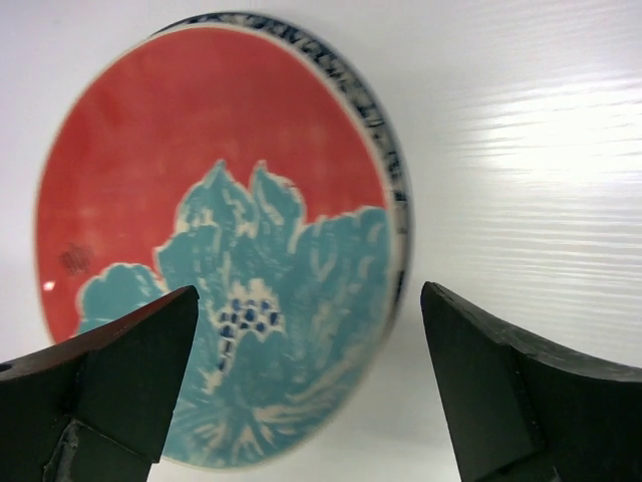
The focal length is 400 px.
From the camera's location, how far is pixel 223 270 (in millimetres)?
200

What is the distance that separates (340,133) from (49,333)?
20.0cm

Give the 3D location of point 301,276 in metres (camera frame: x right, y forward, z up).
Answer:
(-0.010, 0.182, -0.015)

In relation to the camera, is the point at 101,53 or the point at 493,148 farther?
the point at 101,53

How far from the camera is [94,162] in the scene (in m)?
0.220

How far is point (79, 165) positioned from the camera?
0.726 ft

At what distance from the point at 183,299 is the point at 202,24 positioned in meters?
0.126

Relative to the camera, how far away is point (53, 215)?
0.745ft

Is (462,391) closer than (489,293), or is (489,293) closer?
(462,391)

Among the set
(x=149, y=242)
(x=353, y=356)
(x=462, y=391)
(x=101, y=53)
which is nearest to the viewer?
(x=462, y=391)

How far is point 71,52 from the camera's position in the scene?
28.4 cm

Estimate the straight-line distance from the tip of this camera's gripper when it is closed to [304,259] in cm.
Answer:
3.4

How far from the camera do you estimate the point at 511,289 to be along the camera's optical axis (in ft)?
0.614

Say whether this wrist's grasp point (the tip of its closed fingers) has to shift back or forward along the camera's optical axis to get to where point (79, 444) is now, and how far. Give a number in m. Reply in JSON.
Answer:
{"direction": "back", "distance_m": 0.072}

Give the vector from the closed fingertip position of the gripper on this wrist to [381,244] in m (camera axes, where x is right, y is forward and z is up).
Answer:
(0.028, 0.008, 0.019)

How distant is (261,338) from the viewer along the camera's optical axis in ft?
0.629

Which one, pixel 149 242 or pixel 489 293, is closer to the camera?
pixel 489 293

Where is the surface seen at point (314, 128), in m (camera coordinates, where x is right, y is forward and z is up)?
(-0.004, 0.169, 0.049)

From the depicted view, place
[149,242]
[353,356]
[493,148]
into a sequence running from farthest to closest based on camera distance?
[149,242] > [493,148] > [353,356]

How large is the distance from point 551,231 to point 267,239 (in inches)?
5.18

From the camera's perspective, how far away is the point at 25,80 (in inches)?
11.88

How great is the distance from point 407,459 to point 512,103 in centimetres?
18.5

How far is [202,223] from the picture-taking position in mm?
204

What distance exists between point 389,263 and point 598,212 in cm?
10.0

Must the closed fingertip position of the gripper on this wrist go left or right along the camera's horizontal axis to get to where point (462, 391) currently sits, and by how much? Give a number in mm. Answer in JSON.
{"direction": "right", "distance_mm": 44}

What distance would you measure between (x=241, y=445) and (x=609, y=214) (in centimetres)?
19.7

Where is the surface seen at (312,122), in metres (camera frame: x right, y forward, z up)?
(-0.005, 0.169, 0.052)
